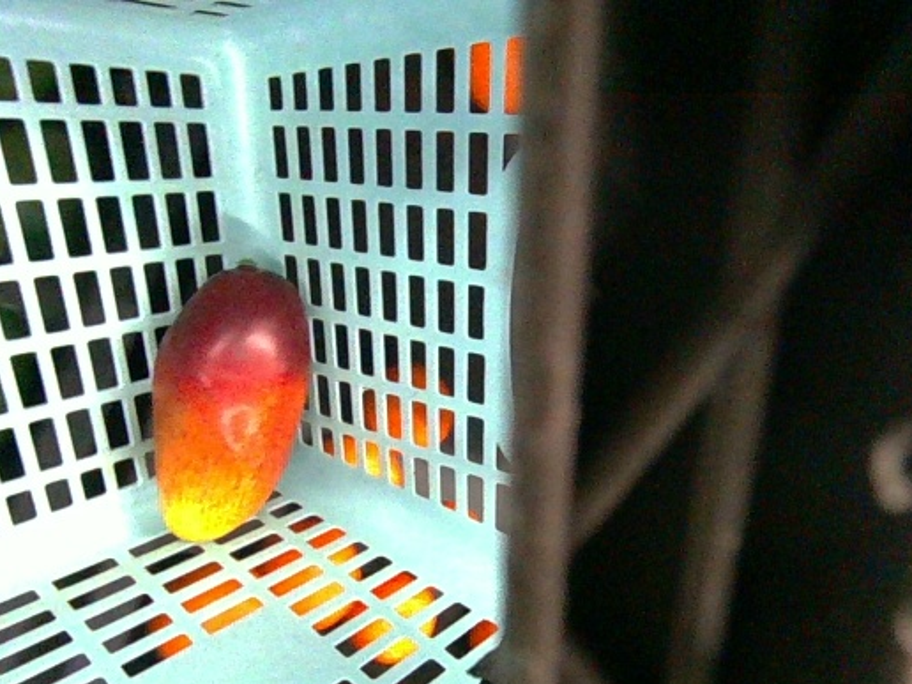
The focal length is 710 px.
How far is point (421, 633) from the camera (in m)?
0.264
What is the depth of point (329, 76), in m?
0.264
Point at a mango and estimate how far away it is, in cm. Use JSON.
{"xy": [228, 405], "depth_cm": 27.8}
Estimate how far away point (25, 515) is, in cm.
27.5
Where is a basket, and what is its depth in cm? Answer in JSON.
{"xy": [57, 267], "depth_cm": 25.3}
